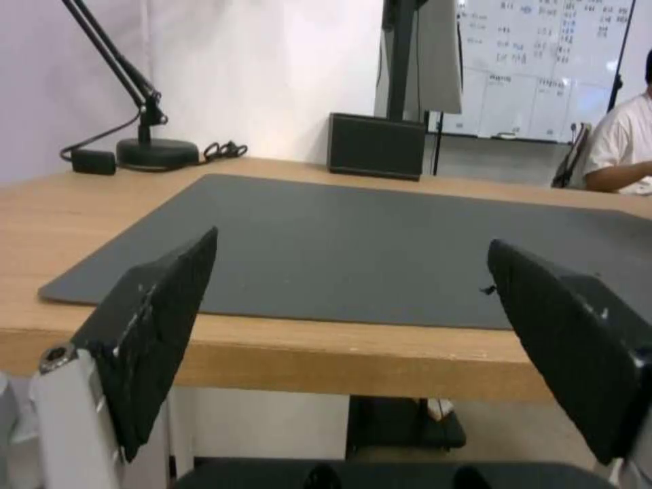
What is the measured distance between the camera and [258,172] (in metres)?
0.686

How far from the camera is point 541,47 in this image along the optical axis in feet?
8.961

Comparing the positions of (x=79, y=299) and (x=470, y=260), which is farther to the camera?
(x=470, y=260)

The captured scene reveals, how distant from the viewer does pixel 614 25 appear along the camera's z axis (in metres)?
2.730

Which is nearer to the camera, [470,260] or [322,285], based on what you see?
[322,285]

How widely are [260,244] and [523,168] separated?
343.7cm

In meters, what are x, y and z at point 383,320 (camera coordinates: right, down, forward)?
(0.045, 0.042, 0.252)

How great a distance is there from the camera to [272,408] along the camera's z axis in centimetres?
104.9

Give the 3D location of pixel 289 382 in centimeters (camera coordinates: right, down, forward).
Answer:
(-2.5, 7.3, 23.8)

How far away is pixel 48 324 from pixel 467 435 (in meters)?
1.419

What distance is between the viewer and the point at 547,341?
9.6 cm

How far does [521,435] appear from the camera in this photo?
1.328m

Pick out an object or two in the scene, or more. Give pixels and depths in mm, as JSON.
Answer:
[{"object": "black box", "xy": [377, 144], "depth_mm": 729}, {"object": "lamp", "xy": [153, 149], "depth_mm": 634}, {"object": "grey mat", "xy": [381, 252], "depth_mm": 357}]

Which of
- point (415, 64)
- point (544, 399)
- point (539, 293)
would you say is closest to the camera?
point (539, 293)

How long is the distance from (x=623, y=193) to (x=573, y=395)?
2.239 metres

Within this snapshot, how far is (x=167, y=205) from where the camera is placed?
0.441 meters

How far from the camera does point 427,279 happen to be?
1.023ft

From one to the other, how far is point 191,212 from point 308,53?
20.27 inches
